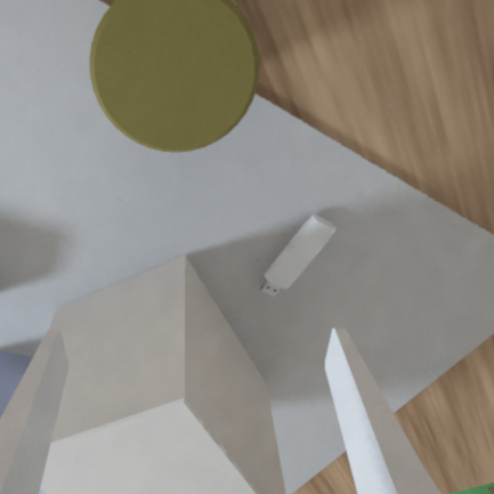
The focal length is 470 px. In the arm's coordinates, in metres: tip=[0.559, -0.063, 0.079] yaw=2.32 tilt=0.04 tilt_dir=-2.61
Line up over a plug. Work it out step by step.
Plug: pixel (298, 254)
Going straight down, the gripper lands at: (192, 208)
Offset right in the picture ≈ 0.045 m
Offset up in the picture ≈ -0.020 m
Picture right, in the arm's axes = (cos(yaw), sin(yaw)) = (cos(2.32), sin(2.32)) = (-0.681, 0.732)
Picture up, in the arm's axes = (-sin(yaw), cos(yaw)) = (-0.732, -0.681)
Move = offset right · picture right + offset up · picture up = 0.045 · (-0.681, 0.732) + (-0.020) · (-0.732, -0.681) = (-0.016, 0.047) m
New position = tip + move = (0.559, -0.063) + (-0.016, 0.047) = (0.543, -0.016) m
Length of the move = √((-0.016)² + 0.047²) = 0.050 m
Already lined up (within 0.02 m)? 0.050 ≥ 0.02, so no
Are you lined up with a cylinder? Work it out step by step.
Cylinder: pixel (175, 61)
Going straight down, the gripper lands at: (192, 208)
Offset right in the picture ≈ -0.004 m
Offset up in the picture ≈ 0.071 m
Picture right, in the arm's axes = (cos(yaw), sin(yaw)) = (cos(2.32), sin(2.32)) = (-0.681, 0.732)
Picture up, in the arm's axes = (-sin(yaw), cos(yaw)) = (-0.732, -0.681)
Move = offset right · picture right + offset up · picture up = -0.004 · (-0.681, 0.732) + 0.071 · (-0.732, -0.681) = (-0.049, -0.051) m
New position = tip + move = (0.559, -0.063) + (-0.049, -0.051) = (0.510, -0.114) m
Length of the move = √((-0.049)² + (-0.051)²) = 0.071 m
Lined up (within 0.02 m)? 0.071 ≥ 0.02, so no
